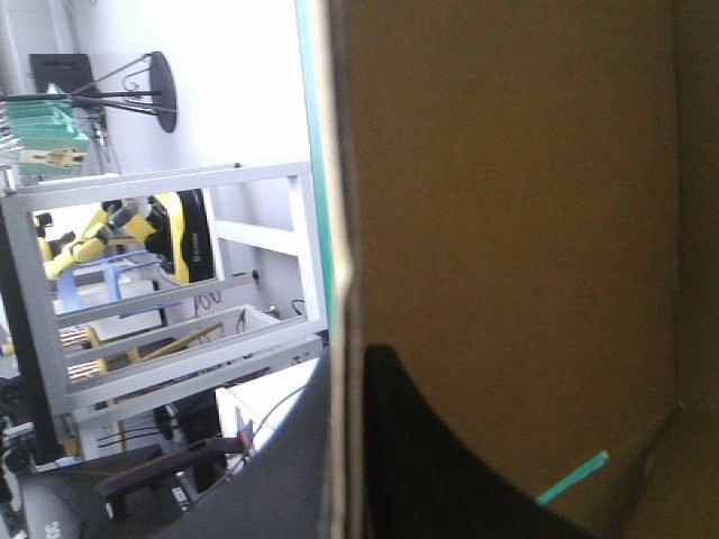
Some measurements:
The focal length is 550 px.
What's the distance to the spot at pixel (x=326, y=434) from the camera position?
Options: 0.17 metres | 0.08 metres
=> 0.08 metres
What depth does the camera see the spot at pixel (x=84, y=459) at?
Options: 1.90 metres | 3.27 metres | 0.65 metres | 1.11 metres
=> 1.90 metres
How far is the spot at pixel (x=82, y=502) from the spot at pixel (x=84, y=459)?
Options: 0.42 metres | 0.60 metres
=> 0.42 metres
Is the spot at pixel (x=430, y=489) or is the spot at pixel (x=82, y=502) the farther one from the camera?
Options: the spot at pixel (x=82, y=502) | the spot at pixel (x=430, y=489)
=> the spot at pixel (x=82, y=502)
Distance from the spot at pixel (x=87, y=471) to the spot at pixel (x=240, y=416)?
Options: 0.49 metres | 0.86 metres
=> 0.49 metres
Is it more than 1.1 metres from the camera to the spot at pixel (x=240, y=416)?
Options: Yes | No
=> Yes
